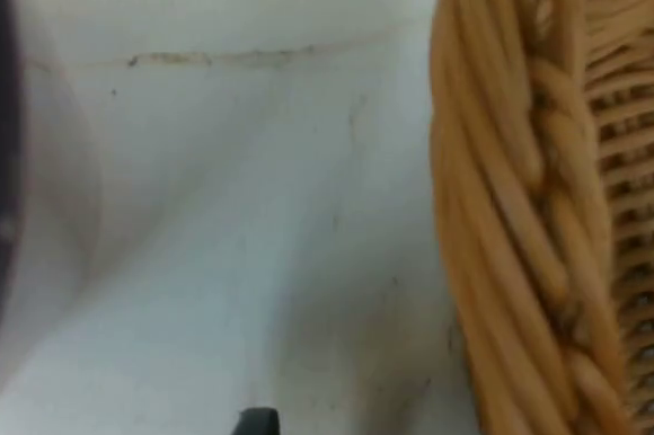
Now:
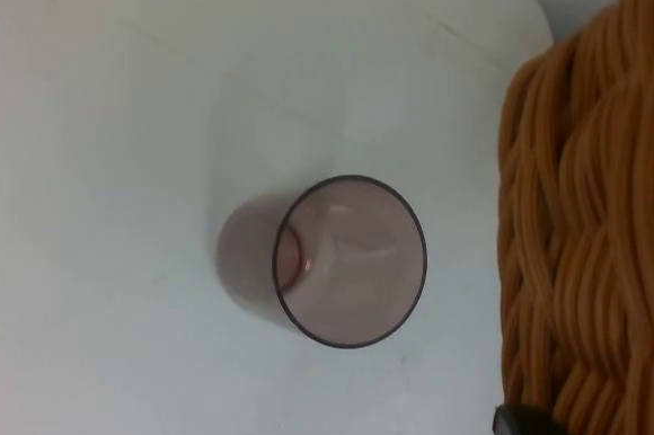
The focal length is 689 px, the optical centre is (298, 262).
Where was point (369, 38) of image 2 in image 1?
out of view
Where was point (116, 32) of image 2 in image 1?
out of view
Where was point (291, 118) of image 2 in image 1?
out of view
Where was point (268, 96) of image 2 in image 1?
out of view
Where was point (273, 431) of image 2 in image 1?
out of view
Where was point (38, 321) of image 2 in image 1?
out of view
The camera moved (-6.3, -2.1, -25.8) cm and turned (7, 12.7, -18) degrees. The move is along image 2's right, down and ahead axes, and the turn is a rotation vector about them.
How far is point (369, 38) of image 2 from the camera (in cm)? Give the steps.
Same point in image 1: out of view, so can't triangulate
Estimated depth: about 39.2 cm
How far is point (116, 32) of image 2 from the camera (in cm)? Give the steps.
Same point in image 1: out of view, so can't triangulate
Estimated depth: about 33.4 cm
